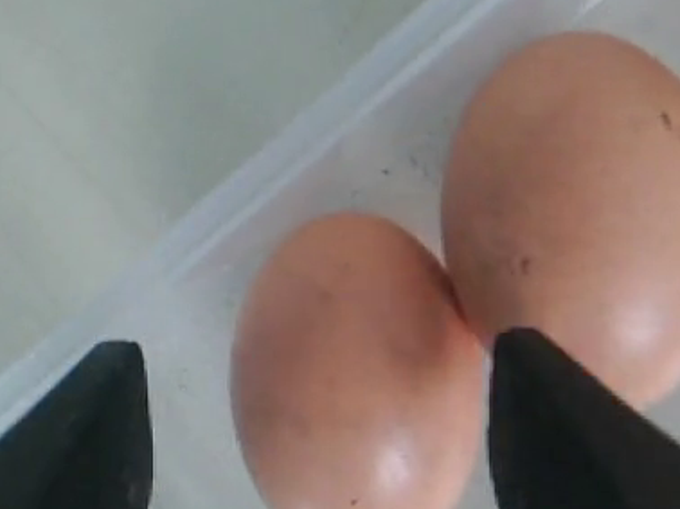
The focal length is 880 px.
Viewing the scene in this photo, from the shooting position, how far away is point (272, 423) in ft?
0.461

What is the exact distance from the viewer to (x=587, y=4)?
0.163 meters

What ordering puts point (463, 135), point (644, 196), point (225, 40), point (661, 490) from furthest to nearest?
point (225, 40) → point (463, 135) → point (644, 196) → point (661, 490)

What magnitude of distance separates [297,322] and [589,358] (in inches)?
1.67

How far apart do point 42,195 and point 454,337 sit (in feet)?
0.364

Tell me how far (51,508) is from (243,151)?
4.47 inches

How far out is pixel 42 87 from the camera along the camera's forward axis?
0.198m

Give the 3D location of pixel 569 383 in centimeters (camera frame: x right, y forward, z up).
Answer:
(2.5, 10.2, -1.4)

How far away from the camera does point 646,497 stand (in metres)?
0.081

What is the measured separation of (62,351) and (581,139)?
13.4cm

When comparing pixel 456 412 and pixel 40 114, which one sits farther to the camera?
pixel 40 114

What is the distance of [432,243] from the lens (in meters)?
0.179

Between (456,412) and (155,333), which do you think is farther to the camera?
(155,333)

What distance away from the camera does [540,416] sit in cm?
10.1

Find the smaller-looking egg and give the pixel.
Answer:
[355,387]

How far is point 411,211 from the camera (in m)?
0.179

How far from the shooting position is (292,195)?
0.609 ft

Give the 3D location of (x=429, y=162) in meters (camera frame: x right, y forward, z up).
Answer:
(0.018, 0.176, 0.018)
